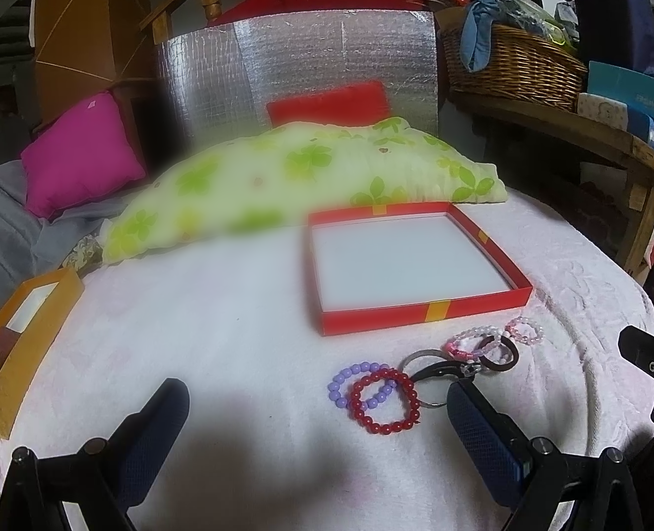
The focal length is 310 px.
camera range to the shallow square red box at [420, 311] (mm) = 310
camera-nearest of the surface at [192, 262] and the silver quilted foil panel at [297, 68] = surface at [192, 262]
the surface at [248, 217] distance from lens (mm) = 548
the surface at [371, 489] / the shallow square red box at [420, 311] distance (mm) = 186
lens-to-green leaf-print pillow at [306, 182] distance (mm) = 562
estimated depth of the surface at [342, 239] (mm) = 491
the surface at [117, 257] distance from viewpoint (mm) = 527
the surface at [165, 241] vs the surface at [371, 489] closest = surface at [371, 489]
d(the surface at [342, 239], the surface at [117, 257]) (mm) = 463
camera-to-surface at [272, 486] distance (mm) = 191
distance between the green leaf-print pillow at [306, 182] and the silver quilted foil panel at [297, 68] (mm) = 661
